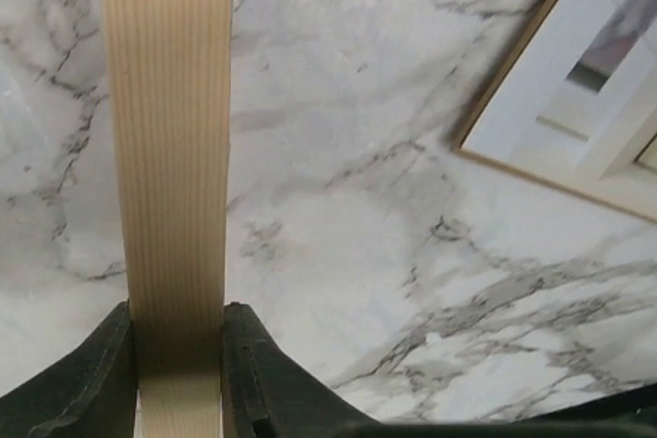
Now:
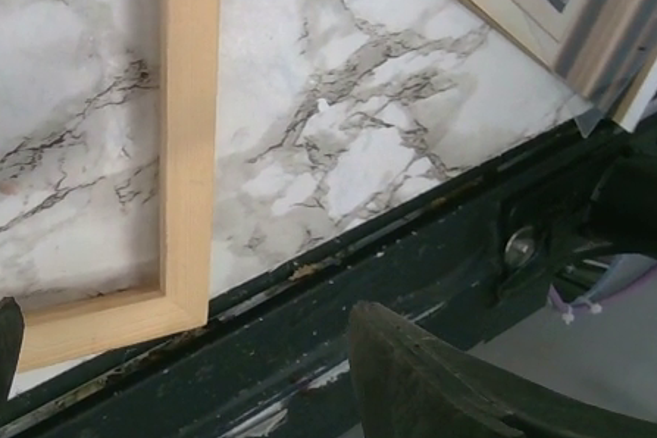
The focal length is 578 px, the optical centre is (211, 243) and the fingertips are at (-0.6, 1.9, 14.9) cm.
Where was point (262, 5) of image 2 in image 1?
[352, 258]
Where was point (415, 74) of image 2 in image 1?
[581, 301]
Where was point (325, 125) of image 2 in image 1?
[435, 355]
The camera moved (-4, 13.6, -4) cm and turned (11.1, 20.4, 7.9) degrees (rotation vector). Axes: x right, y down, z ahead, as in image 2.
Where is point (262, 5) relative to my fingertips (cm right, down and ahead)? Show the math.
Same point in image 1: (352, 258)
Lens distortion: small
Without the rotation = (352, 258) rotated by (-11.1, -20.4, -7.9) degrees = (153, 366)
Parallax in y = 366 - 5 = 361 px
Pixels from centre = 366 - 243 = 123 px
Depth = (focal length * move down - pixels from centre * move ahead) / parallax = (578 * 13.6 - 123 * (-4)) / 361 = (7860.8 - (-492)) / 361 = 8352.8 / 361 = 23.1 cm
Right of the camera = (x - centre x) * depth / focal length = (262 - 211) * 23.1 / 578 = 2.0 cm
Down from the camera = (y - centre y) * depth / focal length = (5 - 243) * 23.1 / 578 = -9.5 cm
From the fingertips = (right, down, depth) - fingertips = (2.0, -9.5, 23.1) - (-0.6, 1.9, 14.9) = (2.6, -11.4, 8.2) cm
Between the fingers? no
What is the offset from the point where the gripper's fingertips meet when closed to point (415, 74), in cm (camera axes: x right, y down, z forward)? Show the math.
Same point in image 1: (581, 301)
Lens distortion: small
Without the rotation = (581, 301) rotated by (-11.1, -20.4, -7.9) degrees = (353, 368)
Parallax in y = 368 - 74 = 294 px
Pixels from centre = 368 - 243 = 125 px
Depth = (focal length * move down - pixels from centre * move ahead) / parallax = (578 * 13.6 - 125 * (-4)) / 294 = (7860.8 - (-500)) / 294 = 8360.8 / 294 = 28.4 cm
Right of the camera = (x - centre x) * depth / focal length = (415 - 211) * 28.4 / 578 = 10.0 cm
Down from the camera = (y - centre y) * depth / focal length = (74 - 243) * 28.4 / 578 = -8.3 cm
From the fingertips = (right, down, depth) - fingertips = (10.0, -8.3, 28.4) - (-0.6, 1.9, 14.9) = (10.6, -10.2, 13.5) cm
Between the fingers? no
